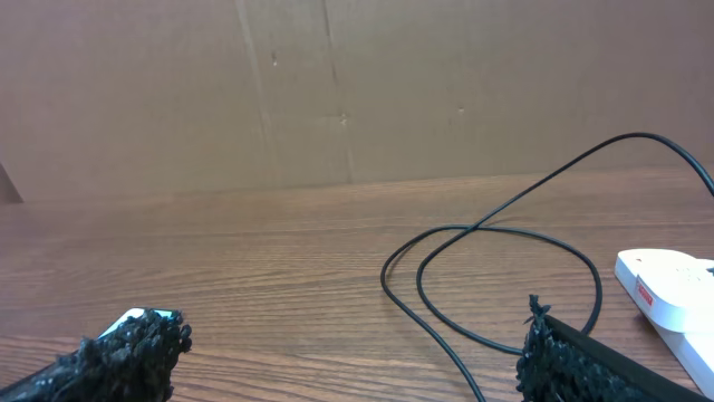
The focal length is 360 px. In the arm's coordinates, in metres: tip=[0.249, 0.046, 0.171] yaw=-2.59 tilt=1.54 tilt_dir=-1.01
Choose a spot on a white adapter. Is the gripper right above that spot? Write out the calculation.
White adapter: at (665, 278)
Where the gripper would land: below the image
Gap right in the image ≈ 0.211 m
Gap up in the image ≈ 0.143 m
Image right, in the arm's axes = (cos(yaw), sin(yaw)) = (cos(-2.59), sin(-2.59)) = (-0.852, -0.524)
Image up, in the arm's axes = (-sin(yaw), cos(yaw)) = (0.524, -0.852)
Move = gap right × image right + gap up × image up = 0.211 × (-0.852, -0.524) + 0.143 × (0.524, -0.852) = (-0.105, -0.232) m
Goal = tip + move = (0.249, 0.046) + (-0.105, -0.232) = (0.144, -0.186) m
Distance to move = √((-0.105)² + (-0.232)²) = 0.255 m
Lined up (within 0.02 m)? 0.255 ≥ 0.02, so no
